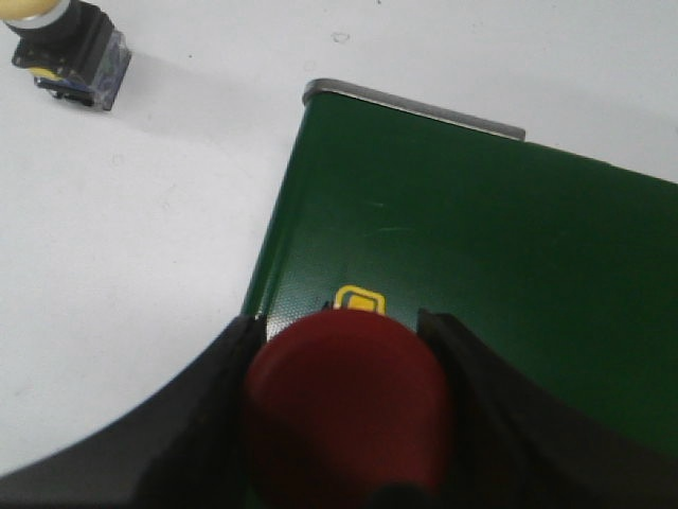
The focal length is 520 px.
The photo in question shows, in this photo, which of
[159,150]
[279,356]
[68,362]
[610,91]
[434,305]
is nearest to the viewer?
[279,356]

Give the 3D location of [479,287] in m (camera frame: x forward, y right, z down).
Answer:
(0.172, 0.046, 0.019)

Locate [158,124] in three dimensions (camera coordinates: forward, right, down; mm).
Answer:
(258, -90, -53)

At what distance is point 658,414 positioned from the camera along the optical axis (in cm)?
16.5

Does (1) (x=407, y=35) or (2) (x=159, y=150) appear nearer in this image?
(2) (x=159, y=150)

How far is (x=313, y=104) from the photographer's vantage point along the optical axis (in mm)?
191

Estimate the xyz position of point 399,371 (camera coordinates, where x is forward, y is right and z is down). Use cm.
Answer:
(9.4, 1.1, 2.5)

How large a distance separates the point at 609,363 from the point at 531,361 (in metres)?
0.025

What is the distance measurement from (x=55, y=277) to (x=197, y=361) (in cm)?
17.2

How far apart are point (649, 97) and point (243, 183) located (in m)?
0.217

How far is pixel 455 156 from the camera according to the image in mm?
184

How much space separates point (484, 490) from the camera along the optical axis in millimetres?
83

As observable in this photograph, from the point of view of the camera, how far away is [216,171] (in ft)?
0.831

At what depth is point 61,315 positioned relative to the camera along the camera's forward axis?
23.2cm

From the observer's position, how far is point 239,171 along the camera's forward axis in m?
0.254

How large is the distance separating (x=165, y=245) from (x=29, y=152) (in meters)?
0.081

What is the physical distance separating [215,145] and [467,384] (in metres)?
0.197

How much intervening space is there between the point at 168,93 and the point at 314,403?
213 millimetres

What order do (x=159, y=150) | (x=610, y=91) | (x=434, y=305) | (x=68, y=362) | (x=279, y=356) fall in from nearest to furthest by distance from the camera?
(x=279, y=356) < (x=434, y=305) < (x=68, y=362) < (x=159, y=150) < (x=610, y=91)

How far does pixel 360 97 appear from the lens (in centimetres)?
18.8

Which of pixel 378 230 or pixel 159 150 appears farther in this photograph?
pixel 159 150

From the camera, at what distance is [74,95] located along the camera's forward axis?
24.4 cm
